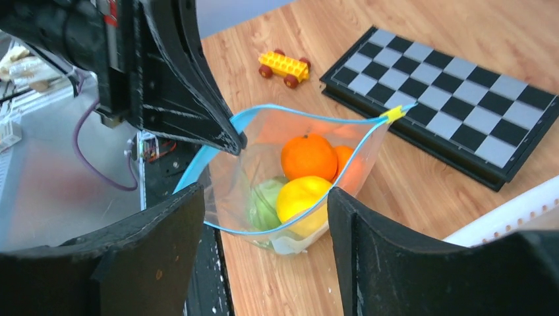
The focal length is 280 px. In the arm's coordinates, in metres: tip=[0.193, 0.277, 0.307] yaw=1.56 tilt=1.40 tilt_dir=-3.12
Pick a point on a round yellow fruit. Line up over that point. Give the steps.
Round yellow fruit: pixel (305, 189)
Going straight down, the gripper lands at: (317, 269)
Error right in the picture: about 0.004 m
Error up in the picture: about 0.068 m
Picture right, in the arm's axes = (cos(yaw), sin(yaw)) = (cos(1.56), sin(1.56)) = (0.011, 1.000)
Picture up, in the arm's axes = (-sin(yaw), cos(yaw)) = (-1.000, 0.011)
Move = error right * picture right + error up * picture up = 0.004 * (0.011, 1.000) + 0.068 * (-1.000, 0.011) = (-0.068, 0.005) m
Goal = tip + move = (0.193, 0.277) + (-0.068, 0.005) = (0.125, 0.282) m
Distance to move = sqrt((-0.068)^2 + 0.005^2) = 0.068 m
Lined up already (within 0.02 m)? 0.068 >= 0.02, so no
